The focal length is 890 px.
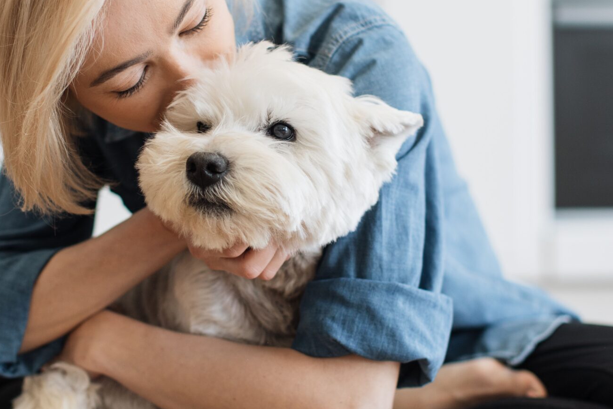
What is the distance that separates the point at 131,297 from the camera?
1249mm

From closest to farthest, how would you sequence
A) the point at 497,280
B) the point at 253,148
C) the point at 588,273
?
the point at 253,148 < the point at 497,280 < the point at 588,273

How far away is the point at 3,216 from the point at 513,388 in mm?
783

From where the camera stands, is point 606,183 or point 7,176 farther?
point 606,183

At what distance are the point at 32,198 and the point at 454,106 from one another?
202cm

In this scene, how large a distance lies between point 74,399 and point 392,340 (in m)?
0.41

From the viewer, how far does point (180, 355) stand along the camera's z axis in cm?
108

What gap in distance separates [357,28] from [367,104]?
200 millimetres

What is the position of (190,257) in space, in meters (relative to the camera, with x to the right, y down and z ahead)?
(-0.15, 0.07, 1.15)

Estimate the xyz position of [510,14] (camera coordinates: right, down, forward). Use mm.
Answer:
(662, -617, 2925)

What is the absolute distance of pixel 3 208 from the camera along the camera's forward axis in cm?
124

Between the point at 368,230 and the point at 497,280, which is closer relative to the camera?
the point at 368,230

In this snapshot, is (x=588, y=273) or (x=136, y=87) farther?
(x=588, y=273)

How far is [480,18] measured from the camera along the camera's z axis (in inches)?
115

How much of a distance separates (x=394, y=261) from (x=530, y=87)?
6.74 feet

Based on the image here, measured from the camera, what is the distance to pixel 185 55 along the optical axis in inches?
41.2

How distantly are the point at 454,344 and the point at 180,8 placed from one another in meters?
0.71

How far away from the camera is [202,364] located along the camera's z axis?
42.3 inches

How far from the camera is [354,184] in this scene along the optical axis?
3.36 feet

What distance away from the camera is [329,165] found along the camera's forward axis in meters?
1.00

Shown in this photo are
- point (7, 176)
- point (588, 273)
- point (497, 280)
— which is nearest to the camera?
point (7, 176)

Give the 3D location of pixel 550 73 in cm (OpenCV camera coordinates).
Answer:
(81, -44, 299)

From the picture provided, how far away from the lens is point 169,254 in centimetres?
111
